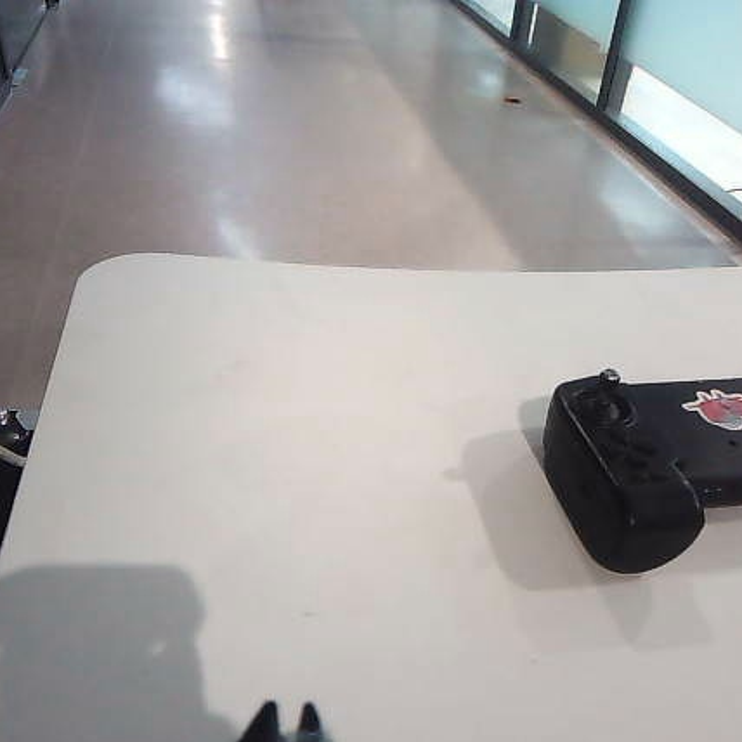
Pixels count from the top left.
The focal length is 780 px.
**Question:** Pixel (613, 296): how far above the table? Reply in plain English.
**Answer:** Measured up from the table, pixel (613, 296) is at 0.0cm.

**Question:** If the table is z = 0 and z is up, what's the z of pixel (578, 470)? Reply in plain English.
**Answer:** Pixel (578, 470) is 2.8cm above the table.

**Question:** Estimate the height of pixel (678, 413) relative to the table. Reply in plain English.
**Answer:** Relative to the table, the height of pixel (678, 413) is 2.9cm.

